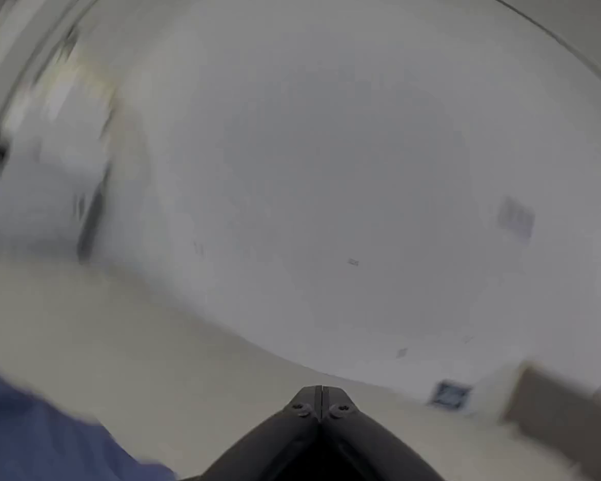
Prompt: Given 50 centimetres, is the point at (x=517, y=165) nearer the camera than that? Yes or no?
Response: no

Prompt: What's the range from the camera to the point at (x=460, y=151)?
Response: 118.5 centimetres

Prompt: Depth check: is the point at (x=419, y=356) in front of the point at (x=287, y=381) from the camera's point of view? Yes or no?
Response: no

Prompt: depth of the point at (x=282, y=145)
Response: 124.9 centimetres

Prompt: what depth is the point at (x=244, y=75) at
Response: 130.7 centimetres

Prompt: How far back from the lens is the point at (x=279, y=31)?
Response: 132.6 centimetres

